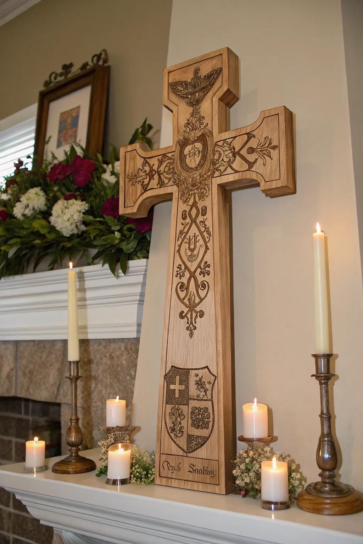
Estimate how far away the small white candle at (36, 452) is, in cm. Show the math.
Edge pixels: (36, 437), (34, 471)
Real size ~ 9.2 cm
Size in pixels = sqrt((36 - 34)**2 + (471 - 437)**2) = 34 px
Focal length ~ 500 px
Distance from the camera = focal length * real size / size in pixels = 500 * 9.2 / 34 = 135.3 cm
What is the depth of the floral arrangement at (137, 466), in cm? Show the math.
Edge pixels: (99, 460), (155, 467)
Real size ~ 13.1 cm
Size in pixels = sqrt((155 - 99)**2 + (467 - 460)**2) = 56 px
Distance from the camera = focal length * real size / size in pixels = 500 * 13.1 / 56 = 117.0 cm
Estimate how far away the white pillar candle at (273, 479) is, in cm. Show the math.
Edge pixels: (274, 457), (274, 502)
Real size ~ 8.4 cm
Size in pixels = 502 - 457 = 45 px
Distance from the camera = focal length * real size / size in pixels = 500 * 8.4 / 45 = 93.3 cm
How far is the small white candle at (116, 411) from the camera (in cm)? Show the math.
Edge pixels: (116, 396), (116, 426)
Real size ~ 7.7 cm
Size in pixels = 426 - 396 = 30 px
Distance from the camera = focal length * real size / size in pixels = 500 * 7.7 / 30 = 128.3 cm
